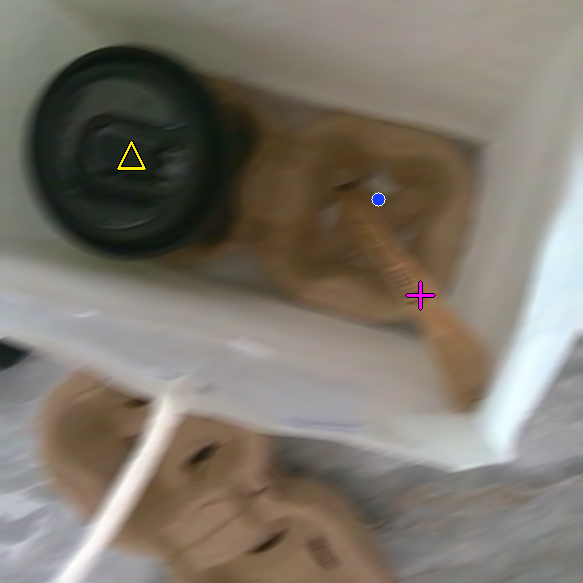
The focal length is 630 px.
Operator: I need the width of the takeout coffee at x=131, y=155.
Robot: 8.6 centimeters
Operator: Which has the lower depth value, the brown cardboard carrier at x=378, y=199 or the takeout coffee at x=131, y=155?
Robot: The takeout coffee
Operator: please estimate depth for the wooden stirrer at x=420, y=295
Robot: 21.6 centimeters
